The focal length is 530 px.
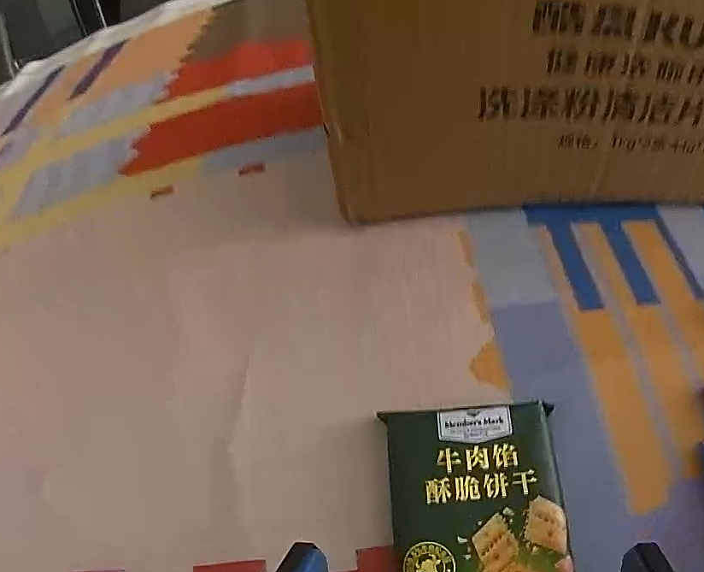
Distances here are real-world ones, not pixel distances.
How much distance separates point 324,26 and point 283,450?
0.132 meters

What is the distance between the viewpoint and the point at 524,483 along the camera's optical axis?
12.7cm

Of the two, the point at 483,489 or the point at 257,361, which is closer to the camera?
the point at 483,489

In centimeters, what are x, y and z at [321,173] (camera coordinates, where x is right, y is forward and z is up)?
(-1.6, 25.0, 5.4)

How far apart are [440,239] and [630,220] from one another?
8.3cm

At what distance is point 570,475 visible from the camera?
5.40 inches

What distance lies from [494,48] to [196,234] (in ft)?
0.492

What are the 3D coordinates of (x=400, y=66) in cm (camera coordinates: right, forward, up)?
(1.2, 16.0, 7.2)

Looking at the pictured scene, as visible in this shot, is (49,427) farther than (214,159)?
No

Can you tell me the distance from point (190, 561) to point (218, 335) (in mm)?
83

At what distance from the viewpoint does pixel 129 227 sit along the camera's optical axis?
25.6 centimetres

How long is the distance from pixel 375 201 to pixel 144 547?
0.150 metres

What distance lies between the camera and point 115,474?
0.545ft

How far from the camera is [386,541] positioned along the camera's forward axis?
13.5cm

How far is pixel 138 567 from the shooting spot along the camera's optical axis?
5.62 inches

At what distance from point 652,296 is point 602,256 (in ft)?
0.084

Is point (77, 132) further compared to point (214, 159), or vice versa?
point (77, 132)

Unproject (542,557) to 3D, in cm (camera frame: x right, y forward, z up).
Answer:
(4.7, 11.3, -6.8)

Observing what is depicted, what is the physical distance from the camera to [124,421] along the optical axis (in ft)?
0.590

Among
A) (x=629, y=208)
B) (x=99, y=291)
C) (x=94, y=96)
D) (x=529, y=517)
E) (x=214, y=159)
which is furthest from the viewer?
(x=94, y=96)

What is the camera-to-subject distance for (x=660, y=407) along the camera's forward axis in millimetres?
146

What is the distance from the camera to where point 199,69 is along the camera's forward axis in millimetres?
378

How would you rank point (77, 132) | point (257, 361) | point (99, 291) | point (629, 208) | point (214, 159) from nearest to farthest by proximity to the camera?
point (257, 361) < point (629, 208) < point (99, 291) < point (214, 159) < point (77, 132)
